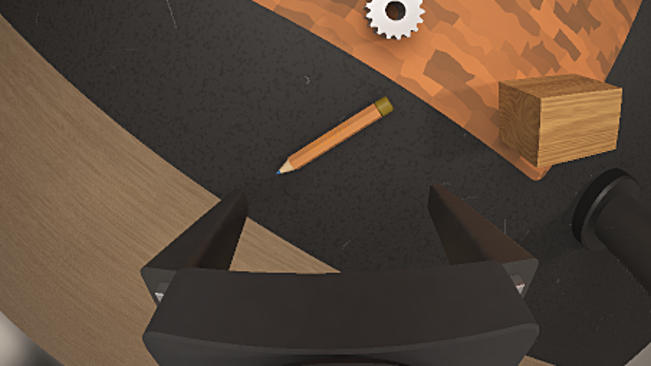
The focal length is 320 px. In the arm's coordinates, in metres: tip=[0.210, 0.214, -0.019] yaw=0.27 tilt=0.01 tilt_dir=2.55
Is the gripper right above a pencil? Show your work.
Pencil: pixel (338, 135)
Where the gripper would land: (337, 150)
Gap right in the picture: about 0.001 m
Gap up in the picture: about 0.014 m
Picture right, in the arm's axes = (cos(yaw), sin(yaw)) = (cos(0.27), sin(0.27)) = (0.964, 0.267)
Picture up, in the arm's axes = (-sin(yaw), cos(yaw)) = (-0.267, 0.964)
Move = gap right * picture right + gap up * picture up = 0.001 * (0.964, 0.267) + 0.014 * (-0.267, 0.964) = (-0.003, 0.014) m
New position = tip + move = (0.210, 0.214) + (-0.003, 0.014) = (0.207, 0.228) m
Length of the move = sqrt((-0.003)^2 + 0.014^2) = 0.014 m
Lined up (within 0.02 m)? 0.014 < 0.02, so yes
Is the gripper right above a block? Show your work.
Block: pixel (558, 116)
Where the gripper would land: (337, 150)
Gap right in the picture: about 0.132 m
Gap up in the picture: about 0.040 m
Picture right, in the arm's axes = (cos(yaw), sin(yaw)) = (cos(0.27), sin(0.27)) = (0.964, 0.267)
Picture up, in the arm's axes = (-sin(yaw), cos(yaw)) = (-0.267, 0.964)
Move = gap right * picture right + gap up * picture up = 0.132 * (0.964, 0.267) + 0.040 * (-0.267, 0.964) = (0.117, 0.074) m
New position = tip + move = (0.210, 0.214) + (0.117, 0.074) = (0.327, 0.288) m
Length of the move = sqrt(0.117^2 + 0.074^2) = 0.138 m
Lined up (within 0.02 m)? 0.138 >= 0.02, so no
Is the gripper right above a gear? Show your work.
Gear: pixel (382, 20)
Where the gripper would land: (337, 150)
Gap right in the picture: about 0.027 m
Gap up in the picture: about 0.088 m
Picture right, in the arm's axes = (cos(yaw), sin(yaw)) = (cos(0.27), sin(0.27)) = (0.964, 0.267)
Picture up, in the arm's axes = (-sin(yaw), cos(yaw)) = (-0.267, 0.964)
Move = gap right * picture right + gap up * picture up = 0.027 * (0.964, 0.267) + 0.088 * (-0.267, 0.964) = (0.003, 0.092) m
New position = tip + move = (0.210, 0.214) + (0.003, 0.092) = (0.213, 0.306) m
Length of the move = sqrt(0.003^2 + 0.092^2) = 0.092 m
Lined up (within 0.02 m)? 0.092 >= 0.02, so no
